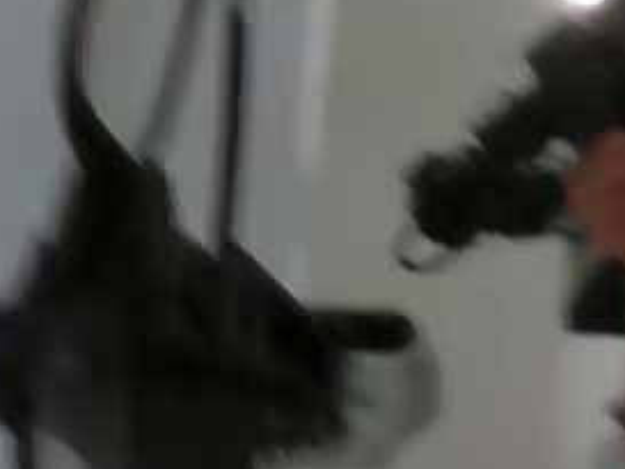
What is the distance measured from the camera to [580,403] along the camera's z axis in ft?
6.26

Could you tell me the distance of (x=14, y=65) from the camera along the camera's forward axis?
0.89m

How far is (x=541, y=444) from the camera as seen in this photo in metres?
1.87

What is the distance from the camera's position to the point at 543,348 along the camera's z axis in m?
1.92

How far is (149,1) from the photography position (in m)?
0.91

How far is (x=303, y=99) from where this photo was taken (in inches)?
34.88

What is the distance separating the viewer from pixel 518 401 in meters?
1.89

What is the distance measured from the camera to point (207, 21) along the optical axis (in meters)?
0.91

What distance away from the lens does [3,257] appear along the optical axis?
84.7 centimetres
